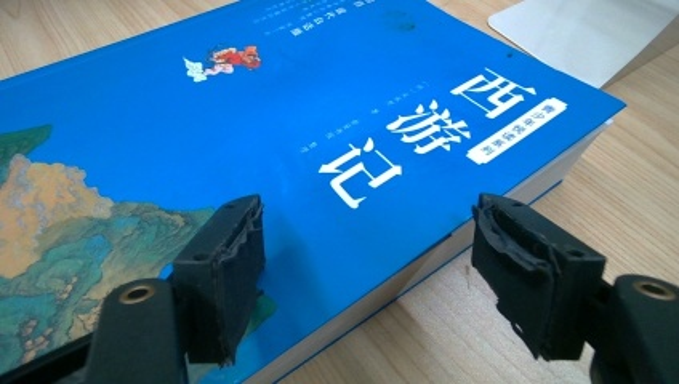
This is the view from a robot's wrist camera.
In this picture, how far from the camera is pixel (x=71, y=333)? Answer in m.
0.099 m.

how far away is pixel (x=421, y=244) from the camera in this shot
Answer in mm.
109 mm.

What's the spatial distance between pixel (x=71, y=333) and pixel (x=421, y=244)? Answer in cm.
10.6 cm.

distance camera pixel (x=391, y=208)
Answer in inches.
4.6 in.

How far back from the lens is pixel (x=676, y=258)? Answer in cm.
14.3 cm.

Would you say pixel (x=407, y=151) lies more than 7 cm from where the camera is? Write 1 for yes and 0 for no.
1

